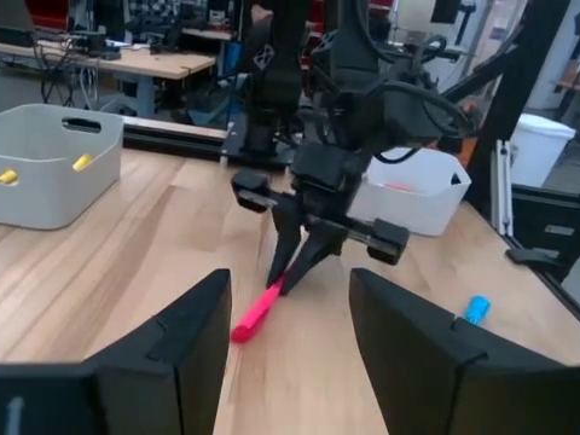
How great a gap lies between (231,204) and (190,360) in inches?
18.13

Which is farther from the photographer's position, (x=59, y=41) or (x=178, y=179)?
(x=59, y=41)

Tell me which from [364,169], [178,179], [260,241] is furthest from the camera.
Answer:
[178,179]

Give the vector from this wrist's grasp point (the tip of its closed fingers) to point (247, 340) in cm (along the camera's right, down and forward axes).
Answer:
(-3.6, 7.9, 20.2)

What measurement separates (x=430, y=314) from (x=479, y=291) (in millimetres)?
406

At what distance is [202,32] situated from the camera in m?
2.94

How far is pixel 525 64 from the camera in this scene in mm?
576

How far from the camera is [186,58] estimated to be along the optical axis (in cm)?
219.3

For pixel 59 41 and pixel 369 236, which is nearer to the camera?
pixel 369 236

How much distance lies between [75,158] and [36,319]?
310mm

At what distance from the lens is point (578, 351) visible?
37.8 cm

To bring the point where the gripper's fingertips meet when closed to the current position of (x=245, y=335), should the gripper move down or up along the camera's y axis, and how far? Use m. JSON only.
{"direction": "down", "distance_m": 0.074}

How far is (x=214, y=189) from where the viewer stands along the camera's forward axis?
552 mm

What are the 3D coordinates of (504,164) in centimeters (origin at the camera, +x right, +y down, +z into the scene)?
(32.4, -8.0, 61.9)

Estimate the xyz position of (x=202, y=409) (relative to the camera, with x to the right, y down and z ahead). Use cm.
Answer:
(-1.7, 3.7, 7.3)

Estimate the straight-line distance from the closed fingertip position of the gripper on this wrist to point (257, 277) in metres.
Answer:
0.28

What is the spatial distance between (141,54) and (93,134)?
1.74 m

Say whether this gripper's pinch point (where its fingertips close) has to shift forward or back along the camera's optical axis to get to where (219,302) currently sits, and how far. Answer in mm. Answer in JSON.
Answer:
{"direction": "back", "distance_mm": 25}

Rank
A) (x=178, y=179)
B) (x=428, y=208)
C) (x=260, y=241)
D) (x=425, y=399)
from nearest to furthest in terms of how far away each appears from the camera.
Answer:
(x=425, y=399)
(x=260, y=241)
(x=428, y=208)
(x=178, y=179)

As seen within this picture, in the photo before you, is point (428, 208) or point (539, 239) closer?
point (428, 208)

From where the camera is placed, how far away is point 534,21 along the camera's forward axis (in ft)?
1.81

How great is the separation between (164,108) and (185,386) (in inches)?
106.94

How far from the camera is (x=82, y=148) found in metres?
0.53

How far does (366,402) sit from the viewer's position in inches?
11.04

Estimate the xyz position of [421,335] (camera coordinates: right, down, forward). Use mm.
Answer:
(23, 21, 70)

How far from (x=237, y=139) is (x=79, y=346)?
18.74 inches

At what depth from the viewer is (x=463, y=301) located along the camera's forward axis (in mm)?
416
